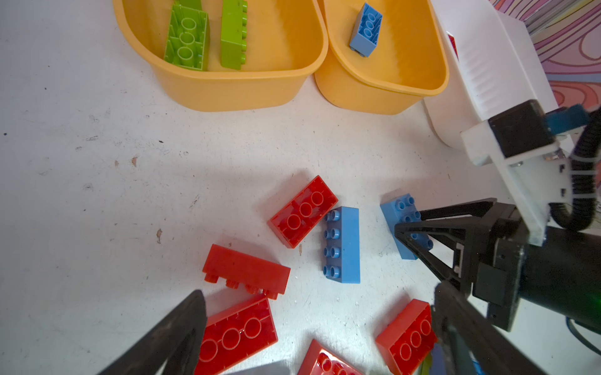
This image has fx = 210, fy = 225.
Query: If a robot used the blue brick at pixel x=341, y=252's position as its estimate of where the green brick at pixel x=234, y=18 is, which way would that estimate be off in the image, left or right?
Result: right
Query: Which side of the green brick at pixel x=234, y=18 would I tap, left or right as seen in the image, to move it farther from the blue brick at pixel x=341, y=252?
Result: right
